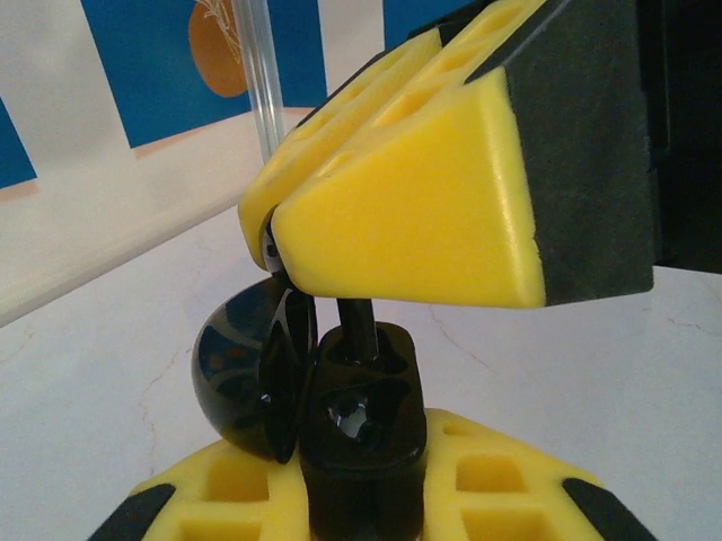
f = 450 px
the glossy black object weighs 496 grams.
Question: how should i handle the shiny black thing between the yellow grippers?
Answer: grip it gently so it doesn't slip or scratch

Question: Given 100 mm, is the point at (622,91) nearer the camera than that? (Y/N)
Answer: Y.

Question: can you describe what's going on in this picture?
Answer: two sets of yellow and black gripper fingers are close together around a glossy black object with a rounded part and a blocky part. behind them is a pale surface with faint veins, plus a blue and white pattern with a brownish-orange shape on it.

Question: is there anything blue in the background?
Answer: yes, there are blue patches

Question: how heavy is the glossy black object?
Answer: 496 grams

